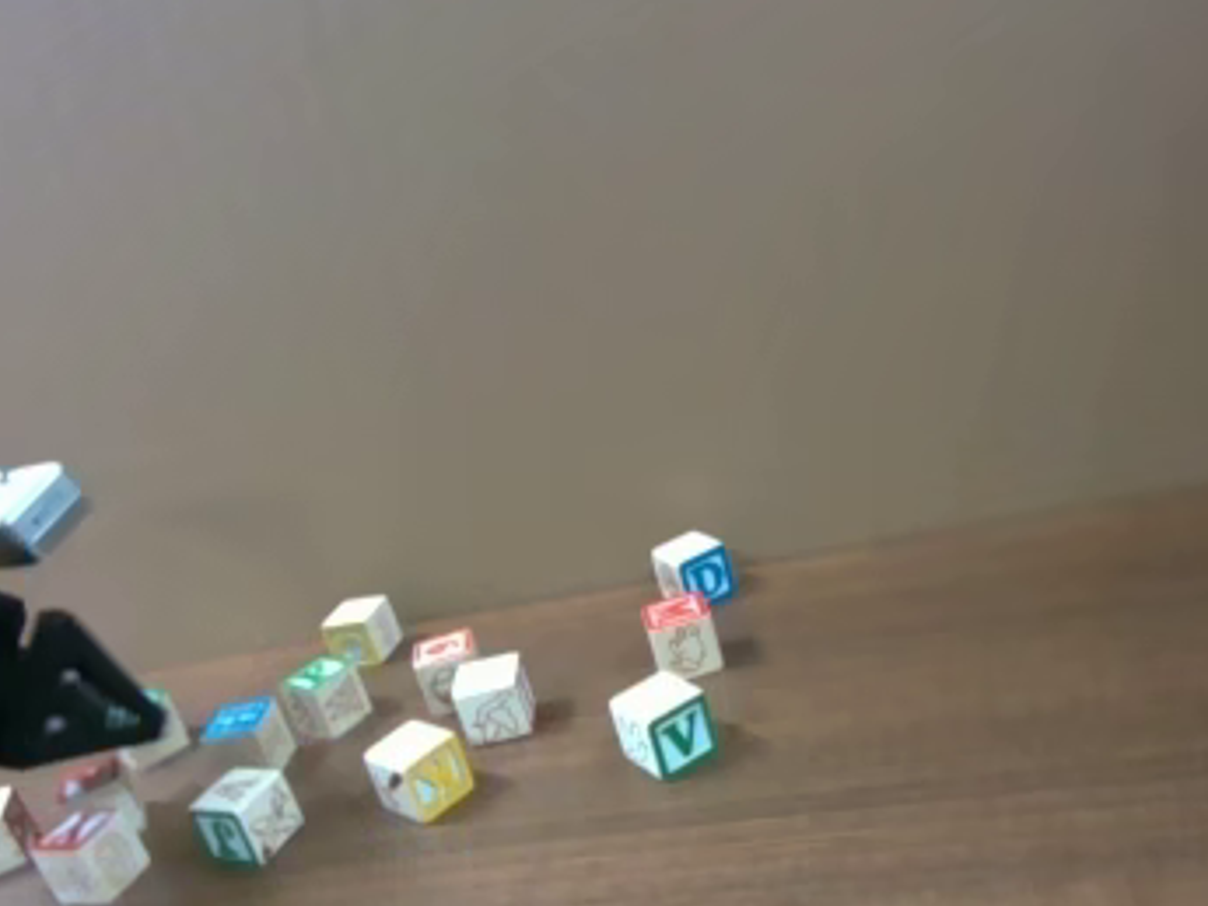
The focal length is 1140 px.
- breadth of the pale cube at (250, 820): 4 centimetres.
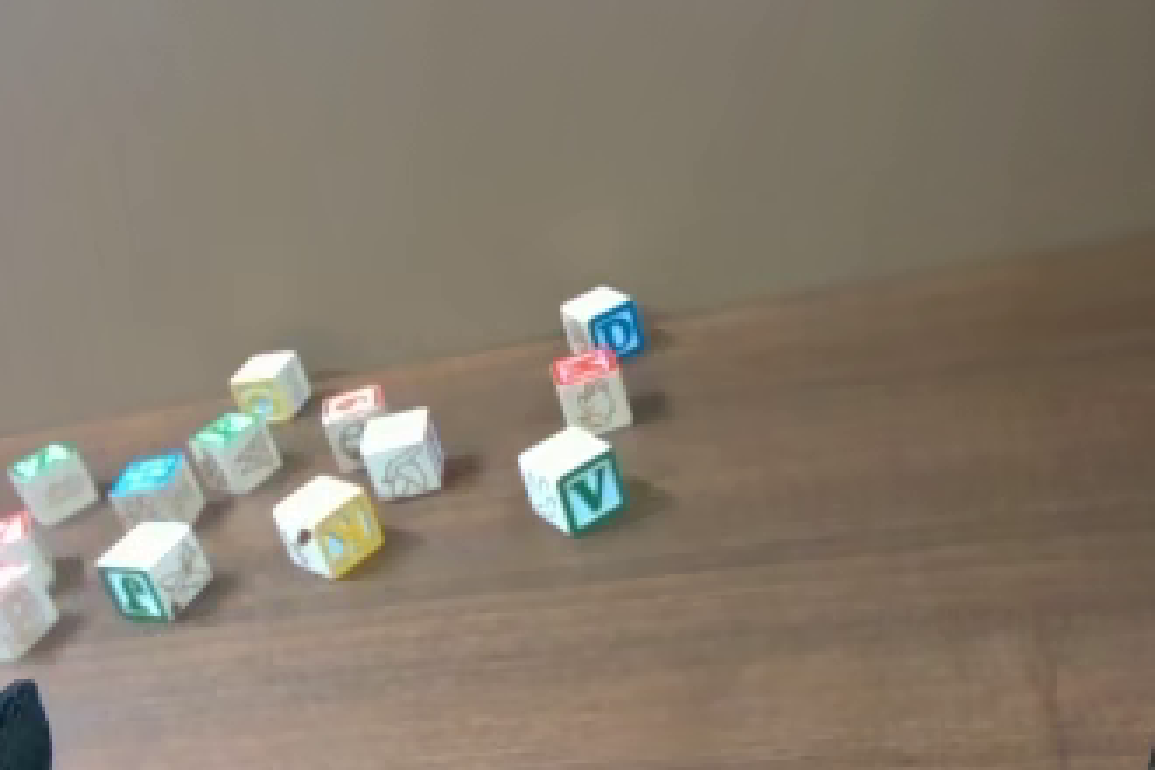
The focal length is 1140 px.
- breadth of the fruit-printed cube at (323, 516): 4 centimetres.
